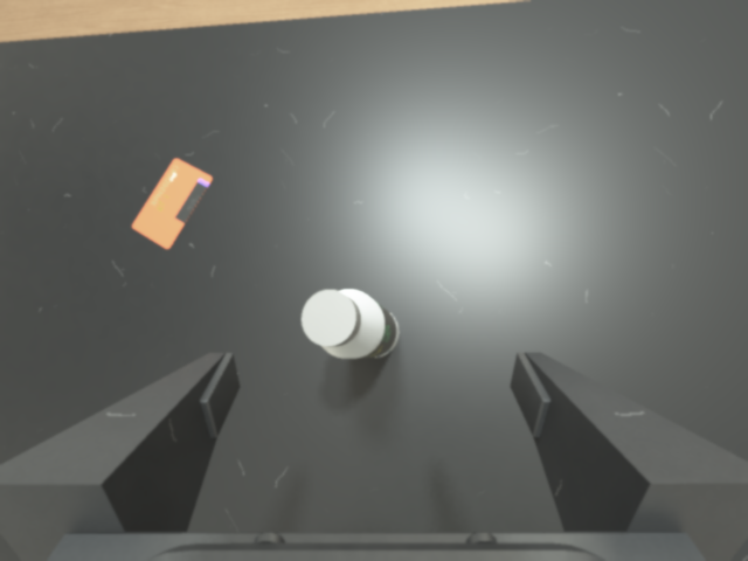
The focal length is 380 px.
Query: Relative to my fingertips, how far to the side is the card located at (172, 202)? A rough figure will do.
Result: Left: 21 cm.
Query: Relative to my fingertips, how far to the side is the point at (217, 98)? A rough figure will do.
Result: Left: 17 cm.
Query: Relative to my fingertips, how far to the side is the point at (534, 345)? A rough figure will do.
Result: Right: 13 cm.
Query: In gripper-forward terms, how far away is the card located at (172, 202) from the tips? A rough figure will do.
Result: 29 cm.
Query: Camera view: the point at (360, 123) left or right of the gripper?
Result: Left.
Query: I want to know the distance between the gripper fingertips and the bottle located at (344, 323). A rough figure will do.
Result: 8 cm.
